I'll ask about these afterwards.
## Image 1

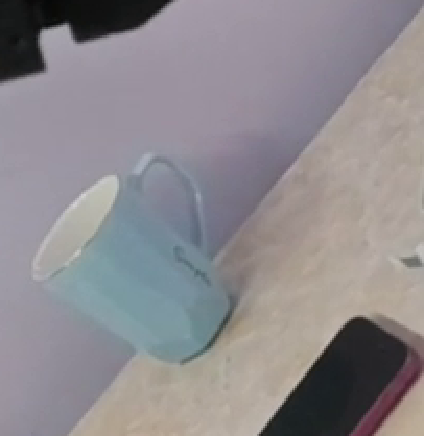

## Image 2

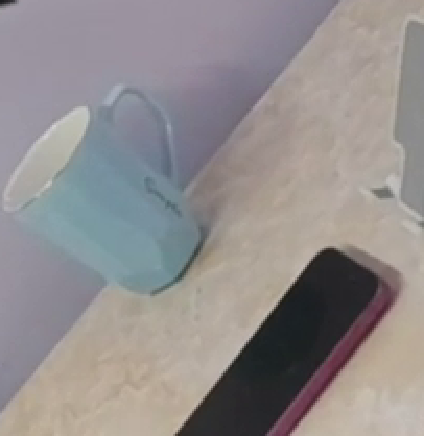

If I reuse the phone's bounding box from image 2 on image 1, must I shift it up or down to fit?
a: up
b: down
b
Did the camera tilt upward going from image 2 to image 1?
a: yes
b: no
a
